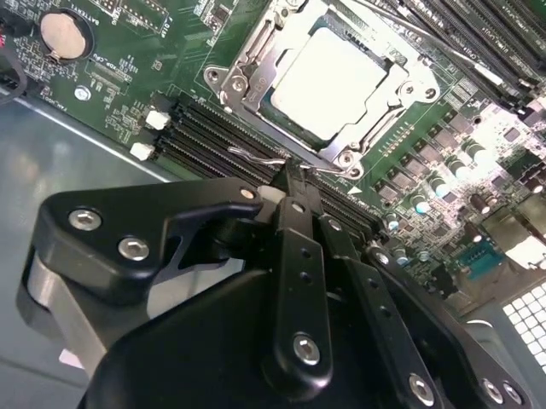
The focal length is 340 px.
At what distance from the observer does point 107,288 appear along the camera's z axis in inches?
2.61

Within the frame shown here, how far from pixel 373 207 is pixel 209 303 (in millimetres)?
158

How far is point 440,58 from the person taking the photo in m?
0.159

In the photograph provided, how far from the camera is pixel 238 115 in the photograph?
0.176 meters

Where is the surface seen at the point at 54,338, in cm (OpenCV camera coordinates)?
(-5.0, 3.1, 7.7)

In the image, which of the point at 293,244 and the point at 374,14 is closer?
the point at 293,244

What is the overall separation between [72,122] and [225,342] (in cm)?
16.9

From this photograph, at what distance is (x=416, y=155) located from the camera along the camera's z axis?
0.188 m

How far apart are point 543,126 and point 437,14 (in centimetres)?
8.8

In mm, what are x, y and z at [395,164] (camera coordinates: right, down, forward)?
(70, -22, 192)

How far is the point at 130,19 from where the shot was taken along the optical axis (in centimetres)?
15.5

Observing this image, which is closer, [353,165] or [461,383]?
[461,383]

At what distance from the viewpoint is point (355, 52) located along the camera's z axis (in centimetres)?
15.4

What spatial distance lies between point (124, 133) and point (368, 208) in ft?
0.489

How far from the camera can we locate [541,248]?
0.613ft

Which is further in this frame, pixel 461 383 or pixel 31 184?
pixel 31 184

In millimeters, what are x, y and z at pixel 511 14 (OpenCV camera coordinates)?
(105, -83, 147)

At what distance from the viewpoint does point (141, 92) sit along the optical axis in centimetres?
17.4

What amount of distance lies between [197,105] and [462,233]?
182mm

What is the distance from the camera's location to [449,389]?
0.270 ft

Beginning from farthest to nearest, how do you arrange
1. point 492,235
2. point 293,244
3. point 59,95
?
point 492,235 > point 59,95 > point 293,244

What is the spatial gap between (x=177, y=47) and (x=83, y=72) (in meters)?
0.051

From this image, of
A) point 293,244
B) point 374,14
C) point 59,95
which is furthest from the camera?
point 59,95
